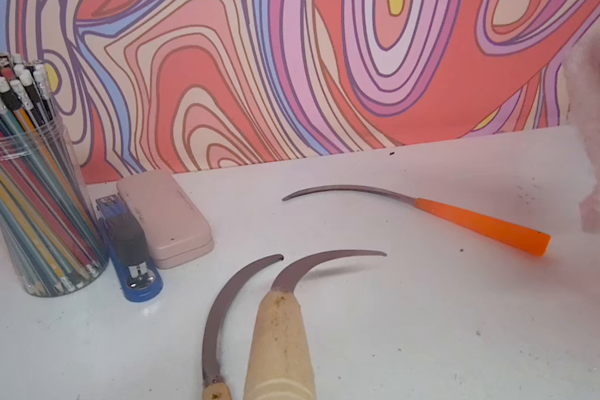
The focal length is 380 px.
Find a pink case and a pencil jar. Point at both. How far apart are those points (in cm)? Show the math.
Pink case: pixel (174, 225), depth ≈ 40.8 cm
Pencil jar: pixel (26, 182), depth ≈ 31.4 cm
Gap in the image plane ≈ 10.2 cm
Depth gap = 40.8 - 31.4 = 9.4 cm
Total distance = sqrt(gap in the image plane^2 + depth gap^2) = sqrt(10.2^2 + 9.4^2) = 13.9 cm
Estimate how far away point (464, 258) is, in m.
0.41
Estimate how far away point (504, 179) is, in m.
0.53
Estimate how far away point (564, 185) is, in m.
0.52
